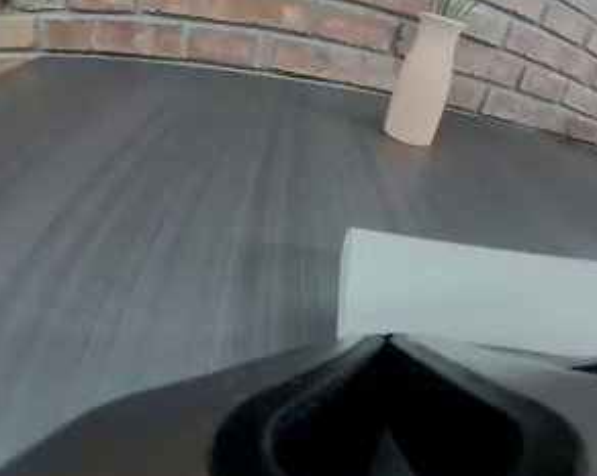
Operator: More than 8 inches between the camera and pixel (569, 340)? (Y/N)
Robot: N
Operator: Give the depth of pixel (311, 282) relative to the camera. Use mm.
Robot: 154 millimeters
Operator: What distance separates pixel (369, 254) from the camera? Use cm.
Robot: 12.5 centimeters
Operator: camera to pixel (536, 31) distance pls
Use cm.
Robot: 32.8 centimeters
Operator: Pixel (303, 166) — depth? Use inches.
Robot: 9.2 inches
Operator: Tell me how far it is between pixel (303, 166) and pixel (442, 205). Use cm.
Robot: 11.2 centimeters
